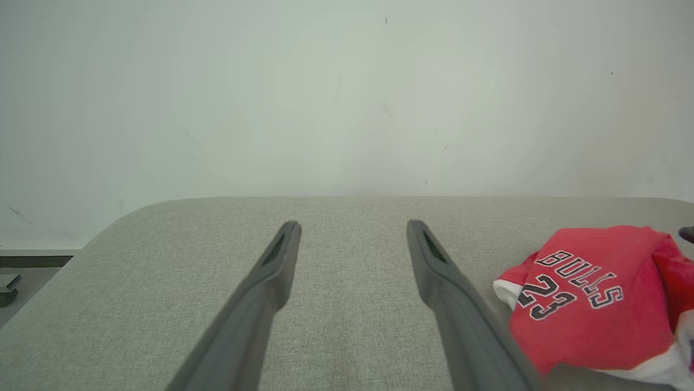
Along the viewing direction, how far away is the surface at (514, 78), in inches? The camera is 23.1 in from the surface at (514, 78).
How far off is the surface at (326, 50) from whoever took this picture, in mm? About 521 mm.
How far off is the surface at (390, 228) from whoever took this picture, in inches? About 12.2 in from the camera.
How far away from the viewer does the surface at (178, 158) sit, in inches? I'd estimate 23.2 in.
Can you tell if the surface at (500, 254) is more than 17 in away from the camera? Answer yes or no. no
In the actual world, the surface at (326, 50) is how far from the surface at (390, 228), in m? 0.388 m
